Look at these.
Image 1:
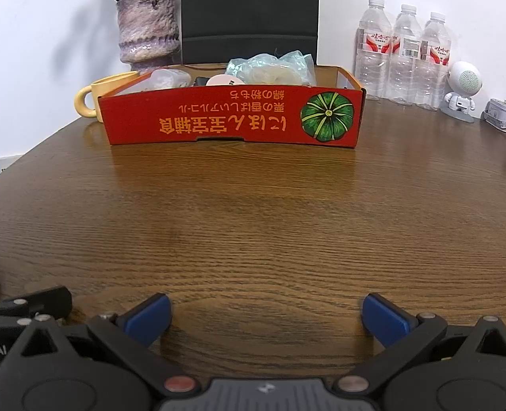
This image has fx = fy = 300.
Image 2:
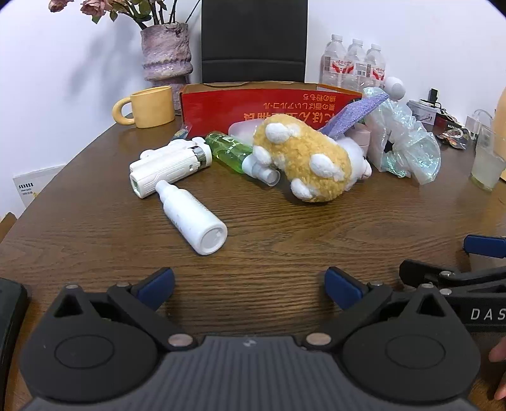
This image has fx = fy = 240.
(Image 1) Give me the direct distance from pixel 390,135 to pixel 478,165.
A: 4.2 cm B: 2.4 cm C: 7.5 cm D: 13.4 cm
D
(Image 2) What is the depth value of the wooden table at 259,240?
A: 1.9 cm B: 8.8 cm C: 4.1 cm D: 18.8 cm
D
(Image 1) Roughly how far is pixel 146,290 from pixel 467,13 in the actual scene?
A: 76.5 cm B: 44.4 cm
A
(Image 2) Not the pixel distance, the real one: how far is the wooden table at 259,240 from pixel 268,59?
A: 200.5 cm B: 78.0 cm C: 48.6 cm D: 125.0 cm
C
